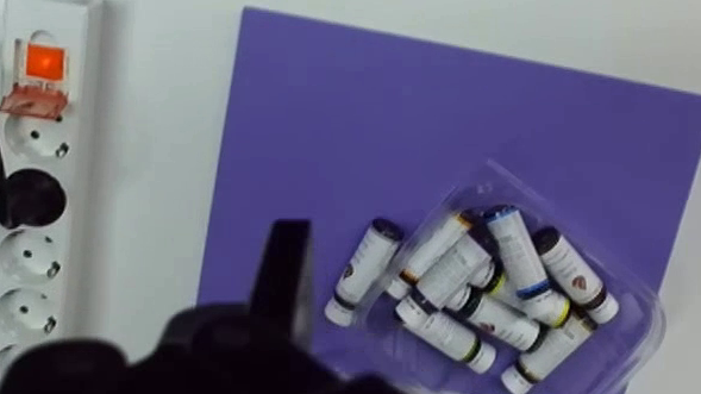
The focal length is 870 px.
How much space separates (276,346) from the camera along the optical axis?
115 millimetres

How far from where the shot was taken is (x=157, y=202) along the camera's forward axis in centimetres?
59.9

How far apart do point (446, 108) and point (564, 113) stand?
0.264 ft

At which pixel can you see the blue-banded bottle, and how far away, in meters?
[517, 250], 0.582 meters

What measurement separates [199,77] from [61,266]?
0.15m

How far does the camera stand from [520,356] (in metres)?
0.63

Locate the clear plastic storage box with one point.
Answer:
(627, 318)

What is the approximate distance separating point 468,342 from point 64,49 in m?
0.33

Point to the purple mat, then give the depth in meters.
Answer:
[456, 92], 0.576 meters

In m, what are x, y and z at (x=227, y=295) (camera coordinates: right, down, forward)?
(-0.086, 0.069, 0.625)

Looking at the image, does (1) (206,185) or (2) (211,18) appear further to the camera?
(1) (206,185)

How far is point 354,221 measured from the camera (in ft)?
1.99

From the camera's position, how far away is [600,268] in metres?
0.62

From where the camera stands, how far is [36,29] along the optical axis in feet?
1.71

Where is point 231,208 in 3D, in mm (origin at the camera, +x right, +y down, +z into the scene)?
(-81, 8, 602)

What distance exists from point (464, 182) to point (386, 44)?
0.364ft

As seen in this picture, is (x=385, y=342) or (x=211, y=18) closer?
(x=211, y=18)

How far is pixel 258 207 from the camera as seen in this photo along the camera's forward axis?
0.60 meters

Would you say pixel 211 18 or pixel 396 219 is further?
pixel 396 219

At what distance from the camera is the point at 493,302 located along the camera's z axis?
608 mm
